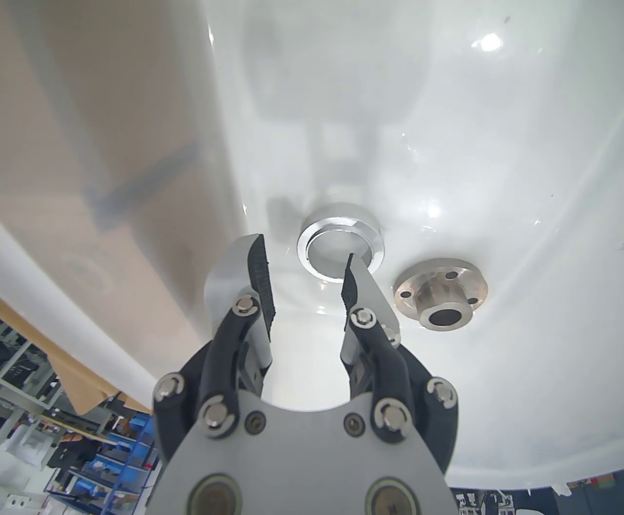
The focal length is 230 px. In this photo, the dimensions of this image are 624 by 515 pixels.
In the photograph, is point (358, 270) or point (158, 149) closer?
point (158, 149)

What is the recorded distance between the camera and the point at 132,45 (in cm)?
6.1

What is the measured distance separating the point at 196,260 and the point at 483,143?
13.5 cm

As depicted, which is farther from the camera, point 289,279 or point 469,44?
point 289,279

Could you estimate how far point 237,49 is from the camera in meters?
0.087

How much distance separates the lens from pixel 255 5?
77 mm

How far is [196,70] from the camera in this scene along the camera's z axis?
0.284ft

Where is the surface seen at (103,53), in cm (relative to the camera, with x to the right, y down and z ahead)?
(-5.2, -5.3, 5.4)

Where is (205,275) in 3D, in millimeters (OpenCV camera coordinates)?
(-48, 8, 113)

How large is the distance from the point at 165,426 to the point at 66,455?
4.704m

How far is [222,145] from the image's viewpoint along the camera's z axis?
0.110m

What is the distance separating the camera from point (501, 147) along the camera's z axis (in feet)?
0.308

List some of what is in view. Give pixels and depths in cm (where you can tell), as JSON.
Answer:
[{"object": "silver ring", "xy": [340, 241]}, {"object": "flanged hub", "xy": [441, 293], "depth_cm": 13.2}]

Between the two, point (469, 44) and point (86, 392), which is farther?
point (86, 392)

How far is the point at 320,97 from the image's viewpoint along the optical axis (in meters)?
0.094

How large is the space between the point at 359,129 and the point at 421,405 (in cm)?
10.6

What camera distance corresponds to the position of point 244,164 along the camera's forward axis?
0.385 ft

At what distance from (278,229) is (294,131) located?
0.056 meters
